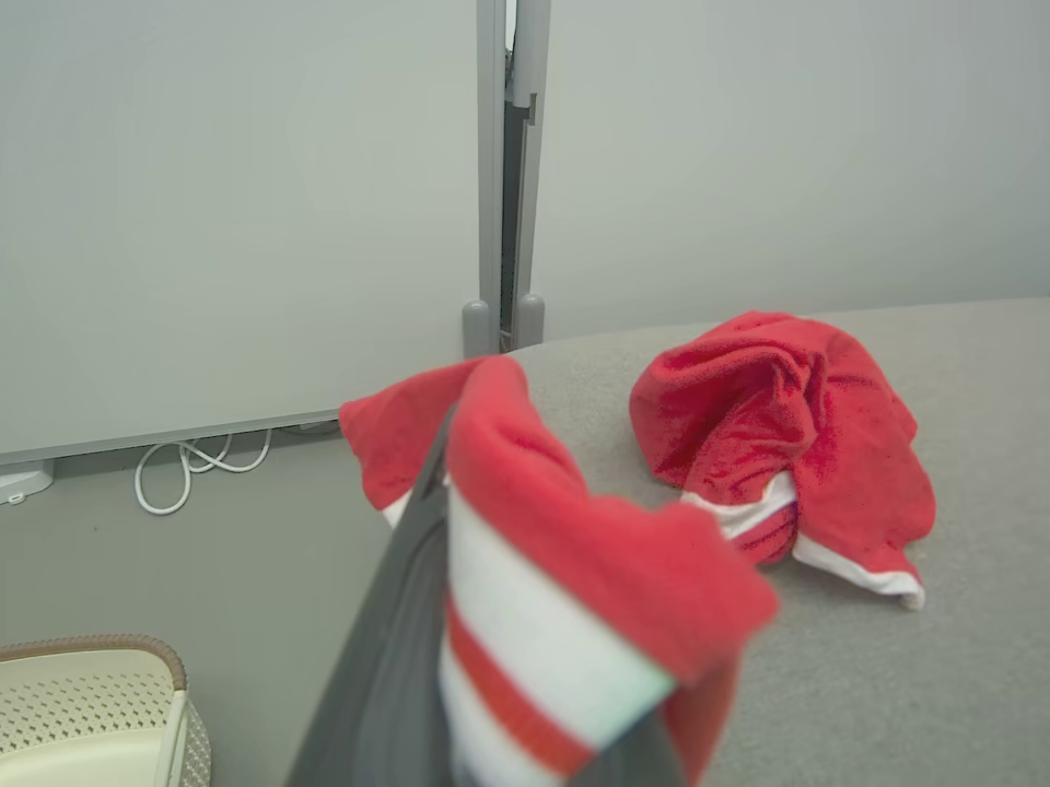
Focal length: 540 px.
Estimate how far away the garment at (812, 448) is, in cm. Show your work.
True size ~ 15.5 cm
Endpoints: (631, 393), (930, 485)
Size in the image = sqrt((930 - 631)**2 + (485 - 393)**2) = 313 px
Distance = focal length * true size / size in the image = 540 * 15.5 / 313 = 26.7 cm
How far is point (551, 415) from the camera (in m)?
0.386
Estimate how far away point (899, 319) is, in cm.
48.9
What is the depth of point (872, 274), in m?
0.843
